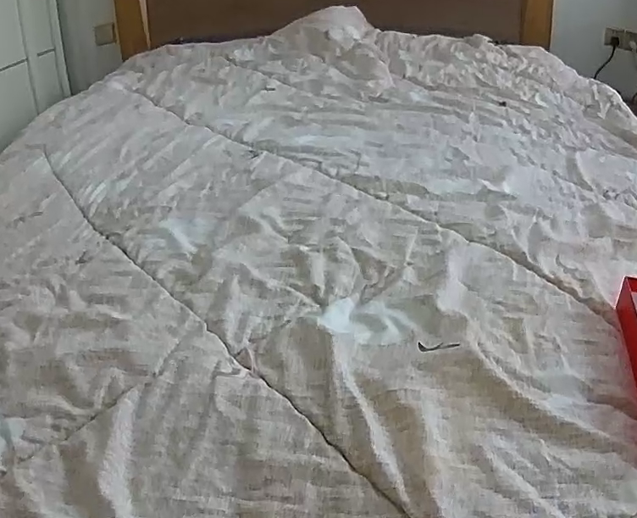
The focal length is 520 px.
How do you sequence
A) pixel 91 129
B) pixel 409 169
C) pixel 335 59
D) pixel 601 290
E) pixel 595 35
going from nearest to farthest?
pixel 601 290
pixel 409 169
pixel 91 129
pixel 335 59
pixel 595 35

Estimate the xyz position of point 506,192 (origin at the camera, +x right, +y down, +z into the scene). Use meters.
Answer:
(0.237, -0.092, 0.640)

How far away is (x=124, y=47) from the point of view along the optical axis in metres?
1.778

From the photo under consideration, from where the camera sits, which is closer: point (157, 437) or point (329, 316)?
point (157, 437)

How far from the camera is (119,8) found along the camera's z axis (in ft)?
5.582

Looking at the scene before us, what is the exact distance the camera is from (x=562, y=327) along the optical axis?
1.361 feet

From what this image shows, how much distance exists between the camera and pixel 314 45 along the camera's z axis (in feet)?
4.462

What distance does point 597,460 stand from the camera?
0.972 feet

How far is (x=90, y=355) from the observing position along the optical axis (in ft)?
1.307

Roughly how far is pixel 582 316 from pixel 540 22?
1674 millimetres

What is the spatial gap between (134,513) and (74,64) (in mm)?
2039

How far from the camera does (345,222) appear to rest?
583 mm

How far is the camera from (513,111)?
103.8 cm

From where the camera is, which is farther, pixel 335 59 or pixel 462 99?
pixel 335 59

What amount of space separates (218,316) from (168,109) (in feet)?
2.646

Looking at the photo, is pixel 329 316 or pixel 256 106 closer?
pixel 329 316

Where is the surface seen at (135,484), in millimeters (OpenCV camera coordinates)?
(-124, 143, 307)

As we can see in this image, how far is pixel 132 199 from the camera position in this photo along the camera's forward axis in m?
0.704

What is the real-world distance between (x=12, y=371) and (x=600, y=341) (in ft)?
1.693

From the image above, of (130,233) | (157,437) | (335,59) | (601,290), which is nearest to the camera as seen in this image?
(157,437)

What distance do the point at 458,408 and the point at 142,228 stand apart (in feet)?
1.449

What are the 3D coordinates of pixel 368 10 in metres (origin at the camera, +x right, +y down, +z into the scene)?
(0.161, -0.901, 1.719)

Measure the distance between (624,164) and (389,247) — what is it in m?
0.560
